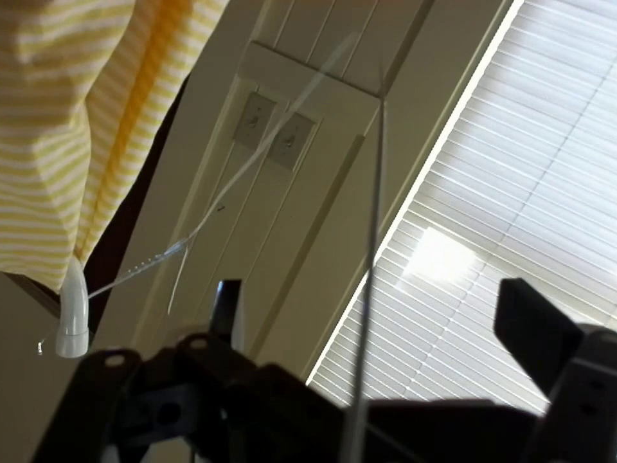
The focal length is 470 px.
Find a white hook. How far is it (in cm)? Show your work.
Pixel: (70, 323)
Edges: (70, 358), (80, 263)
Size in pixels = √((80 − 70)² + (358 − 263)²) = 96 px
Physical size ≈ 6.0 cm
Distance from the camera = focal length × physical size ÷ size in pixels = 470 × 6.0 ÷ 96 = 29.4 cm
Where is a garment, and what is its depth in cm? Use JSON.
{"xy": [89, 117], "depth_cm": 24.1}
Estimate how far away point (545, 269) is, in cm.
82.3
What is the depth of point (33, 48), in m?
0.20
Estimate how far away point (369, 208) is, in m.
0.92
